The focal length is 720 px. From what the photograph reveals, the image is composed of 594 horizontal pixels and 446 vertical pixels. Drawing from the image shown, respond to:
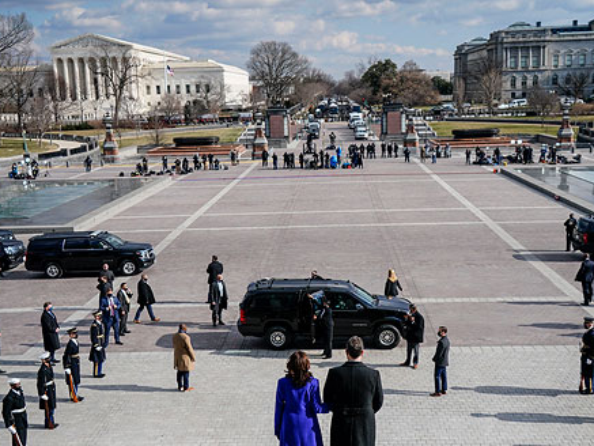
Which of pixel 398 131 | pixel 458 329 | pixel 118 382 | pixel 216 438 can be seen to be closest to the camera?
pixel 216 438

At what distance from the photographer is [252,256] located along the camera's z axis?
2478 centimetres

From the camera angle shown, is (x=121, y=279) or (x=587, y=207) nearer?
(x=121, y=279)

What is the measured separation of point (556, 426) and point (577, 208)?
76.3 ft

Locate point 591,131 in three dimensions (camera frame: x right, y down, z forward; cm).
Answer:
(3041, -946, 7410)

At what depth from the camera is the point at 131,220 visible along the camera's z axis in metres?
33.3

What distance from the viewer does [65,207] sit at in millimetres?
36794

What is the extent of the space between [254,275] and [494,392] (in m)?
10.7

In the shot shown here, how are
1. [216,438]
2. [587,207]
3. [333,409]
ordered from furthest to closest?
[587,207] → [216,438] → [333,409]

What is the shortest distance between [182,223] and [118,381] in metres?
18.6

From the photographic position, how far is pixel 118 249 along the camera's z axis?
23588 millimetres

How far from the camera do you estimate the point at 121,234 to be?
29.9 meters

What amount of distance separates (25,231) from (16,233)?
0.49 m

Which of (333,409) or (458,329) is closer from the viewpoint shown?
(333,409)

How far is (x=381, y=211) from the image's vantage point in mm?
33481

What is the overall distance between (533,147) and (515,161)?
16096mm

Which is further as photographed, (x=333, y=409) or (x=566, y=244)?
(x=566, y=244)

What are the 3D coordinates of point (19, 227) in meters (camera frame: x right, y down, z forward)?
(-11.76, 0.21, 31.02)

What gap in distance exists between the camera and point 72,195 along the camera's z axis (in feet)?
138

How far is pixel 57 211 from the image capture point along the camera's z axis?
35313 mm

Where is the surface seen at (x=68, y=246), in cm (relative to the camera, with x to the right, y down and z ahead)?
(-735, 77, 2349)

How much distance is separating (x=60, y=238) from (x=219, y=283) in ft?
28.5

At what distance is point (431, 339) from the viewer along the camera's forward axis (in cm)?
1607
